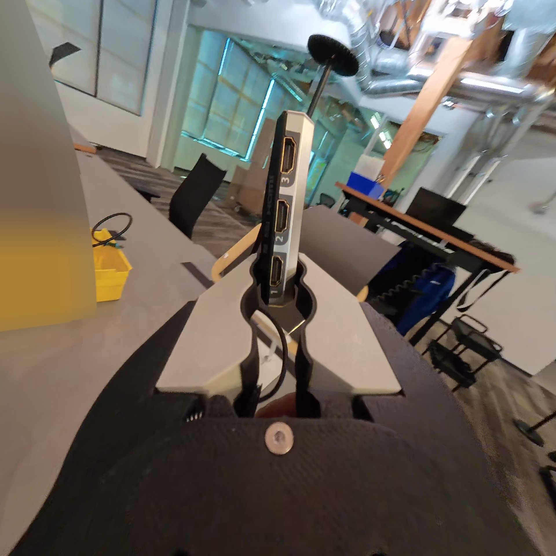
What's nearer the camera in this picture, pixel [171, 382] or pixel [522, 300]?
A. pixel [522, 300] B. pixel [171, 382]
B
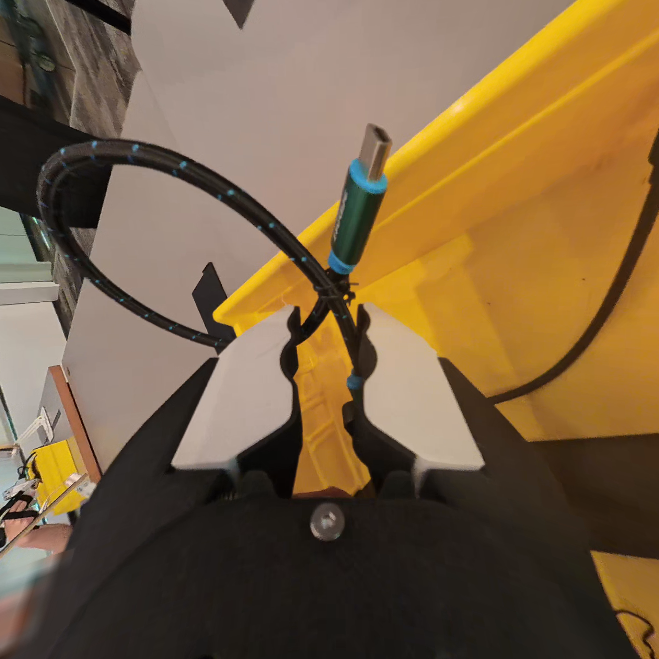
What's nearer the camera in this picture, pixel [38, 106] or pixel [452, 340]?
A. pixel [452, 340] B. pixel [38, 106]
A
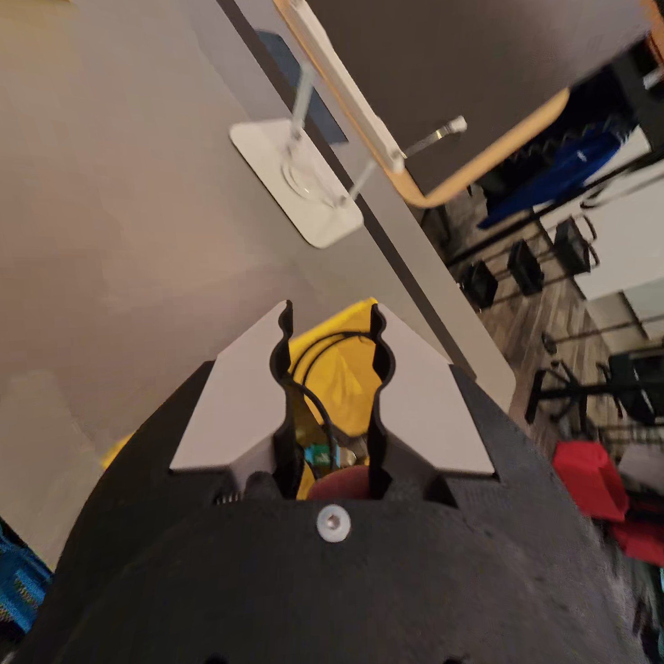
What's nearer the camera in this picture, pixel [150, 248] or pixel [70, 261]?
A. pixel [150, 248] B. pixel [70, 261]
B
